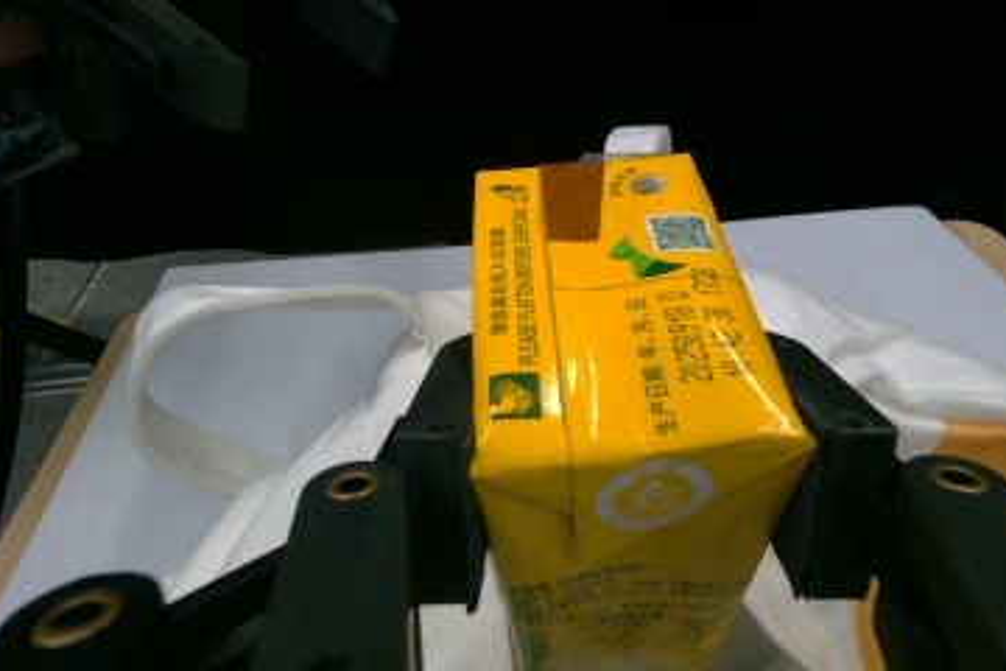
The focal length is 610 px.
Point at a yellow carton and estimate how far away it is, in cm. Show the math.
Position in the image: (646, 443)
Edges: (477, 418), (792, 407)
Size in pixels = √((792 - 477)² + (418 - 407)²) = 315 px
Actual size ≈ 3.5 cm
Distance from the camera = focal length × actual size / size in pixels = 610 × 3.5 / 315 = 6.8 cm
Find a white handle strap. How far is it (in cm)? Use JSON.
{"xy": [210, 459], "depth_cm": 21.9}
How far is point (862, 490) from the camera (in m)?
0.071
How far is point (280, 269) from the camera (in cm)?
36.9
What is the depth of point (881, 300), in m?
0.353
